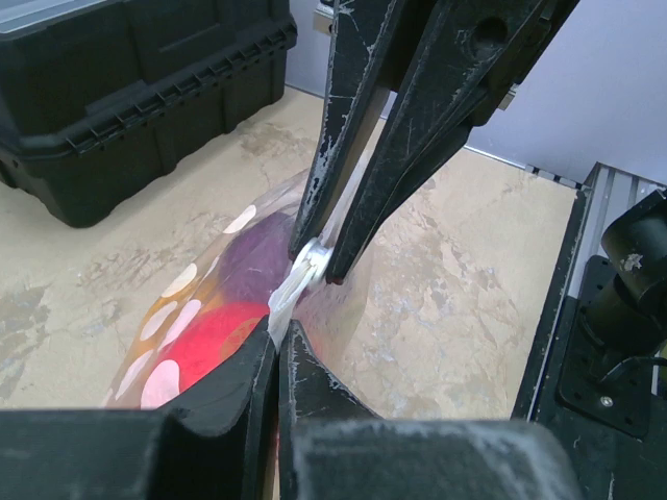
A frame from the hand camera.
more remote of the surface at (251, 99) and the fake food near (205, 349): the surface at (251, 99)
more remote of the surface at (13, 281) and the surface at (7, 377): the surface at (13, 281)
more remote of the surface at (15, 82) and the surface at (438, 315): the surface at (438, 315)
